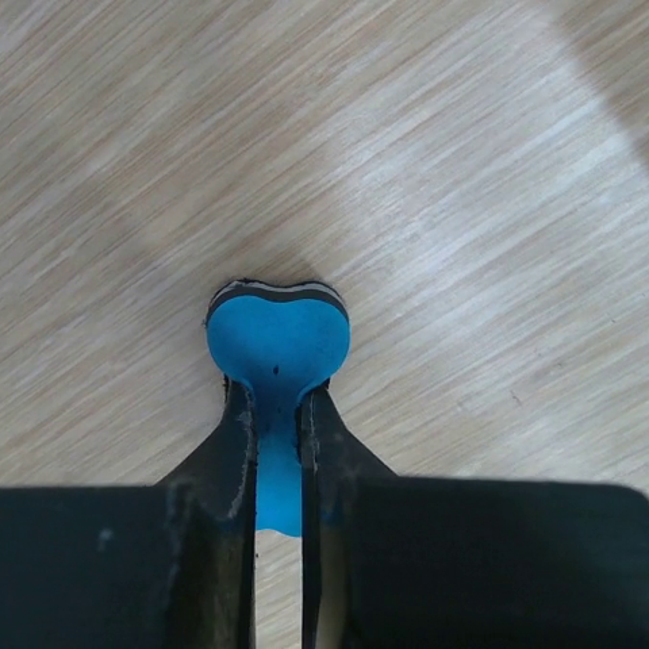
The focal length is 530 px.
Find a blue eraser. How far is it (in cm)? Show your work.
Location: (275, 338)
Endpoints: (277, 287), (277, 532)
Size in pixels = 532 − 287 = 245 px
Actual size ≈ 6.5 cm
Depth = focal length × actual size / size in pixels = 530 × 6.5 / 245 = 14.1 cm
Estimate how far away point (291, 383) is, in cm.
13.3
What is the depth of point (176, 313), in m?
0.153
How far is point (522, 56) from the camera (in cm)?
12.9
